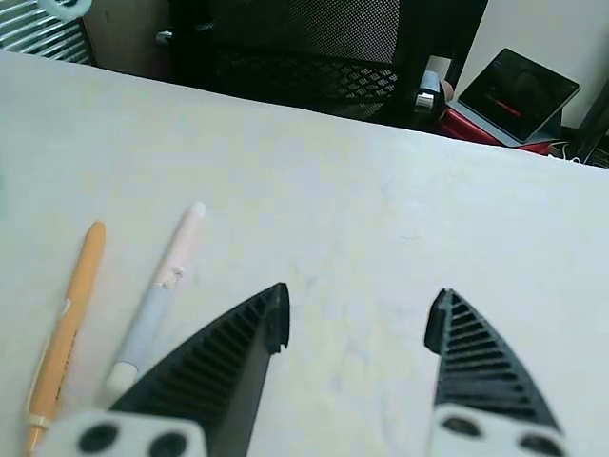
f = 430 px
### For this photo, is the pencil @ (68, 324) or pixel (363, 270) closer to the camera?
The pencil @ (68, 324)

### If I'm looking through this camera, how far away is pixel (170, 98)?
Roughly 40.1 cm

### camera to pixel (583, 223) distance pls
Roughly 35.2 cm

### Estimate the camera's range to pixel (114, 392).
Roughly 20.4 cm

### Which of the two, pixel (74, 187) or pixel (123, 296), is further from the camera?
Pixel (74, 187)

